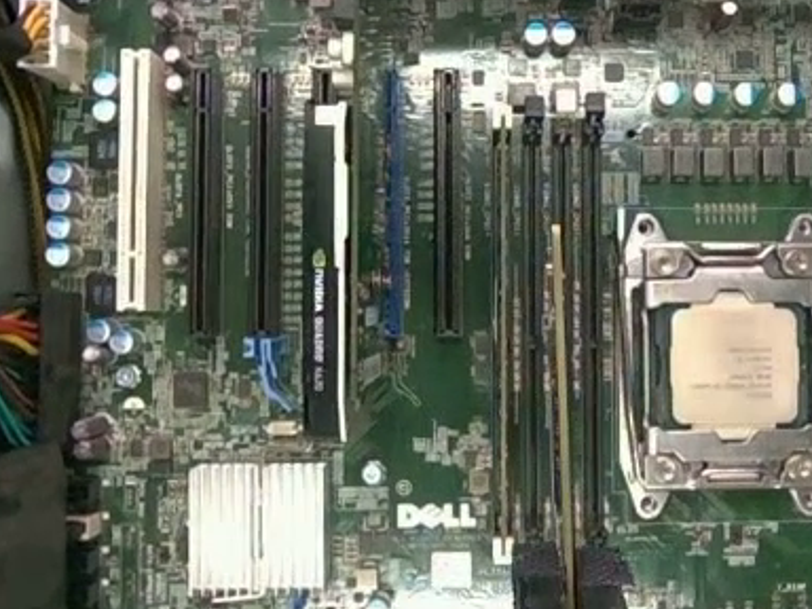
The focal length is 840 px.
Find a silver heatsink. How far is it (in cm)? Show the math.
Location: (259, 527)
Endpoints: (189, 530), (324, 530)
Size in the image = 324 - 189 = 135 px
True size ≈ 4.3 cm
Depth = focal length * true size / size in the image = 840 * 4.3 / 135 = 26.8 cm
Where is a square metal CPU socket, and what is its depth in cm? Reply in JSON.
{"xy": [724, 364], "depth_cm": 28.0}
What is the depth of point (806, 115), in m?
0.293
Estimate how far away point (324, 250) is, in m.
0.216
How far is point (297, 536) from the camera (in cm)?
27.2
